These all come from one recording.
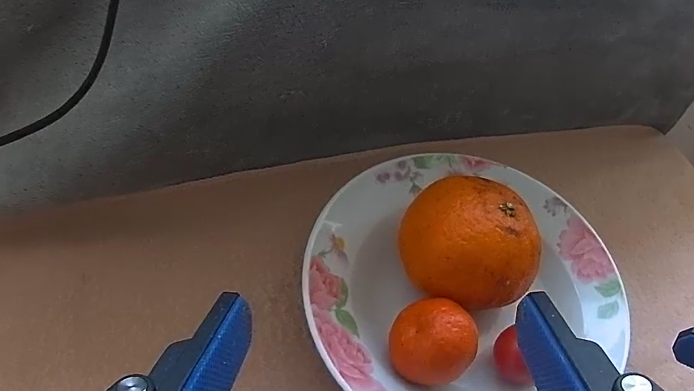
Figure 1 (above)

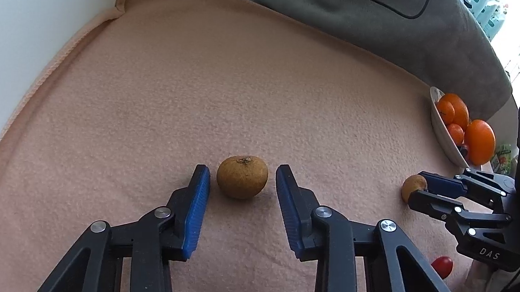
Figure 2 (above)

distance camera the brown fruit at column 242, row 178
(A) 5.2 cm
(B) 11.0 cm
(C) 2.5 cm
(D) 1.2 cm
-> B
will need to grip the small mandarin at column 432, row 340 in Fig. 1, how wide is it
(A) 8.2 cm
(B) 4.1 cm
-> B
